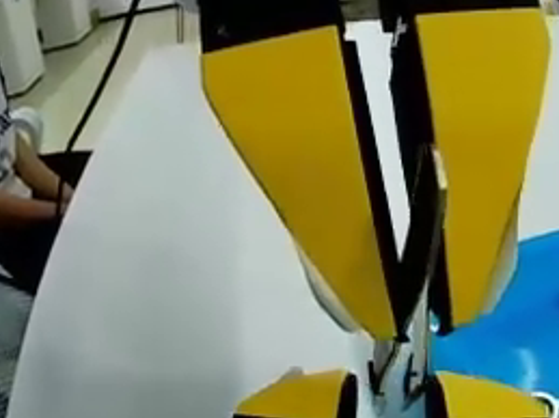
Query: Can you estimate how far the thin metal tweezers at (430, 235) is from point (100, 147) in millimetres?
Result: 436 millimeters
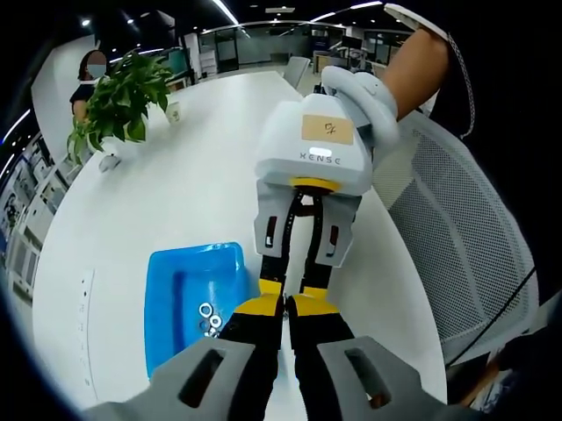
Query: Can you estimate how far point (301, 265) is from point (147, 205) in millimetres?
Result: 321 millimeters
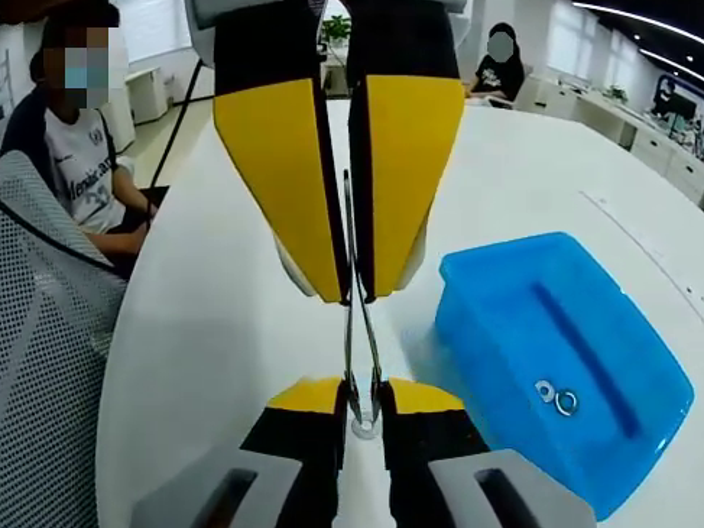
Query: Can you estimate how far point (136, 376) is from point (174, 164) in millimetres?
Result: 2488 millimeters
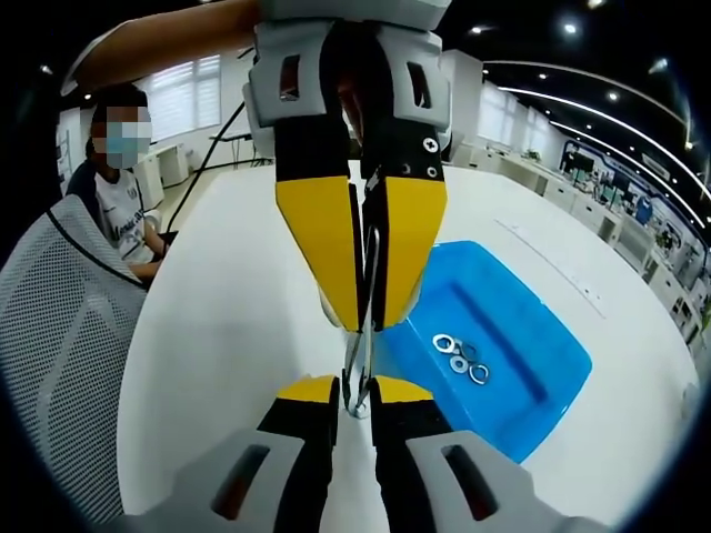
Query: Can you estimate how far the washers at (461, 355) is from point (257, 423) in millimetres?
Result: 154 millimeters
